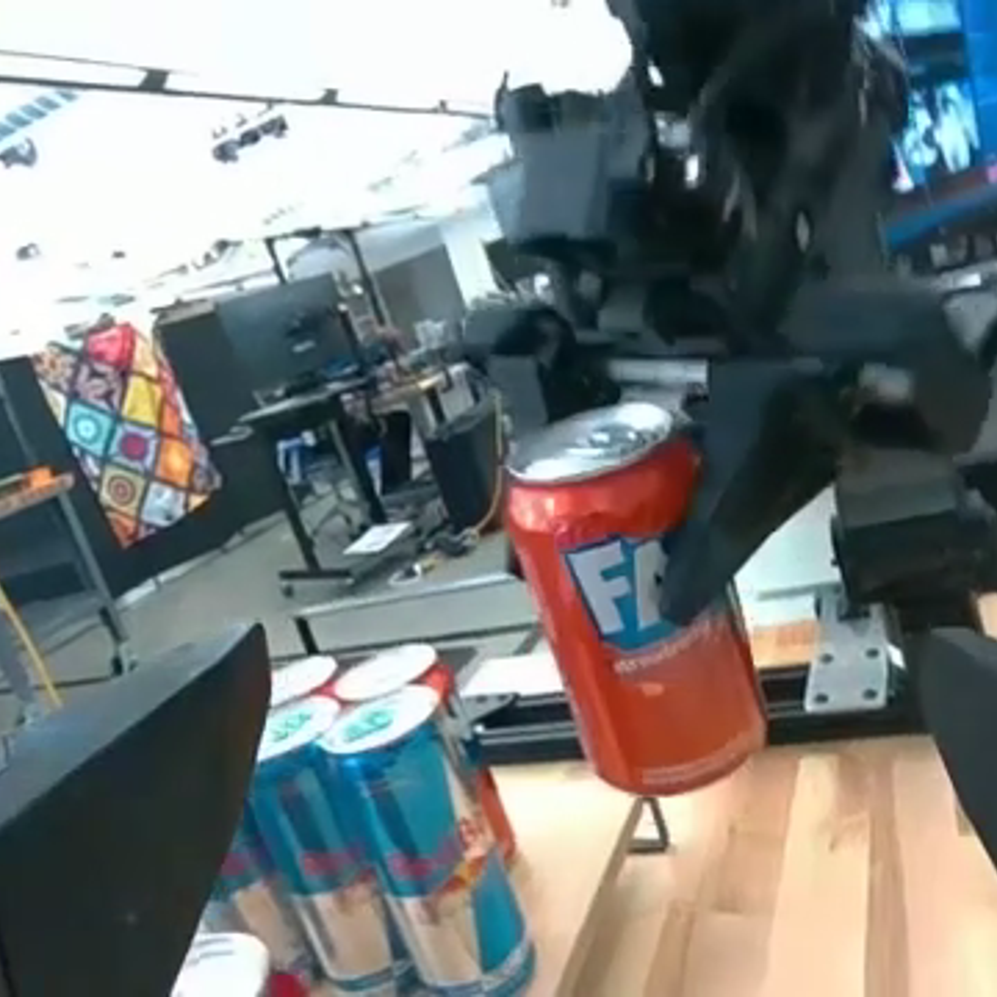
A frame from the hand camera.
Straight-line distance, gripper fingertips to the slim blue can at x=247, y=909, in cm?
37.6 centimeters

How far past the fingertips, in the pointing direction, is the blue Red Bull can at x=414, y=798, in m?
0.201 meters

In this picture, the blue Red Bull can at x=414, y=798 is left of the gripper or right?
left

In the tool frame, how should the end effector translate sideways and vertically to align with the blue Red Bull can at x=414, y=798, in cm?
left by 5.2 centimeters, down by 17.7 centimeters

